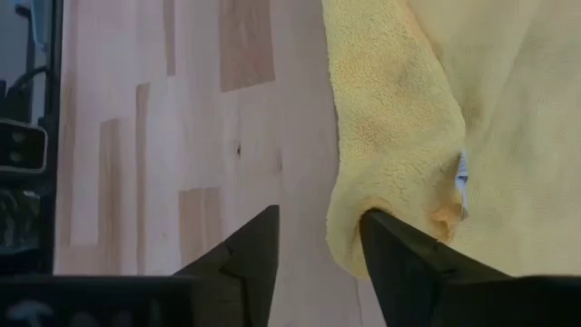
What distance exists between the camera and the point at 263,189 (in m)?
0.213

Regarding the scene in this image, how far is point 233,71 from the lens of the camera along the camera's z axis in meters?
0.233

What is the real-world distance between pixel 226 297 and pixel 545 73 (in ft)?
0.687

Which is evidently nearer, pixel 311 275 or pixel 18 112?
pixel 311 275

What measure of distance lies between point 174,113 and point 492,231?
240 millimetres

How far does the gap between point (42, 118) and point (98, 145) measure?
72 mm

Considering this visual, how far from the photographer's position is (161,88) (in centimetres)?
25.4

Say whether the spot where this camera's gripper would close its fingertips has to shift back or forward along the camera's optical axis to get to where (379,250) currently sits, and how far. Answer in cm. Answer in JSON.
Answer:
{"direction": "back", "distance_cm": 2.2}

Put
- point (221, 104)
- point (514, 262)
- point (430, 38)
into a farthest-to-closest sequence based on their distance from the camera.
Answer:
1. point (221, 104)
2. point (430, 38)
3. point (514, 262)

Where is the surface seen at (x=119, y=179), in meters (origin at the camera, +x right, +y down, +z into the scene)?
(-0.150, 0.011, 0.257)

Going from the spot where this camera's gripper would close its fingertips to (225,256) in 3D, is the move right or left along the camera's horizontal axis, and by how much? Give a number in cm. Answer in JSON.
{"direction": "left", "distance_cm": 2.5}

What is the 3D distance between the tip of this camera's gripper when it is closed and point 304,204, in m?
0.093

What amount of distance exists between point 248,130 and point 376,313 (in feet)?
0.494

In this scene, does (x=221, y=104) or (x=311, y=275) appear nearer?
(x=311, y=275)

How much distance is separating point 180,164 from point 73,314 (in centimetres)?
21.2

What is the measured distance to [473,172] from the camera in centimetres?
17.2

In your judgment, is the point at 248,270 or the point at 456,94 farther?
the point at 456,94

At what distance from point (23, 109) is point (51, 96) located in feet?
0.105

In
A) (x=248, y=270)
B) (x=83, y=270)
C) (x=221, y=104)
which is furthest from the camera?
(x=83, y=270)

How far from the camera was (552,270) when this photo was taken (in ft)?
0.507

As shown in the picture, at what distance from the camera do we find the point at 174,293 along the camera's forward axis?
35 millimetres

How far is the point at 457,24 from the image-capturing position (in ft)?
0.604

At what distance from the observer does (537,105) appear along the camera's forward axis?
166 millimetres

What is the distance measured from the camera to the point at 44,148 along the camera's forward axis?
272 mm

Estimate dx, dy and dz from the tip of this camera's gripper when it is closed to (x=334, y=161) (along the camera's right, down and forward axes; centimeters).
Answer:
(1.9, -2.2, 9.0)

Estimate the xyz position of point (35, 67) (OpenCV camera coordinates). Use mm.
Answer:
(-262, -101, 300)

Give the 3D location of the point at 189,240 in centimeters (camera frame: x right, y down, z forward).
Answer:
(-7.9, 5.7, 22.7)
